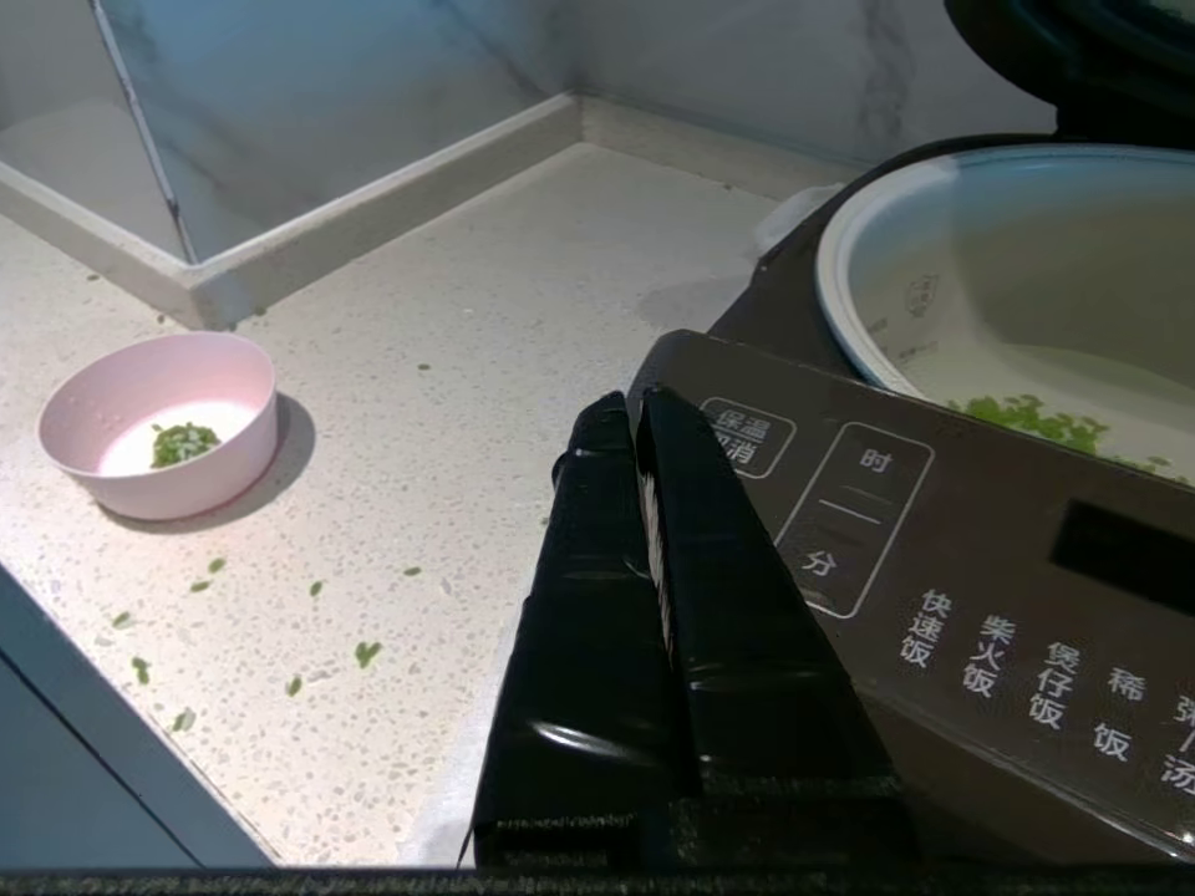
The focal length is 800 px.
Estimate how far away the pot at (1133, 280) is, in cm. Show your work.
Physical size ~ 11.8 cm
Edges: (1088, 419), (1175, 152)
Size in the image = sqrt((1175 - 1088)**2 + (419 - 152)**2) = 281 px
Distance from the camera = focal length * physical size / size in the image = 800 * 11.8 / 281 = 33.6 cm
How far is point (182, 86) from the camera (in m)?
0.471
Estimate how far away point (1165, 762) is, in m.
0.120
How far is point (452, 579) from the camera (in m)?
0.389
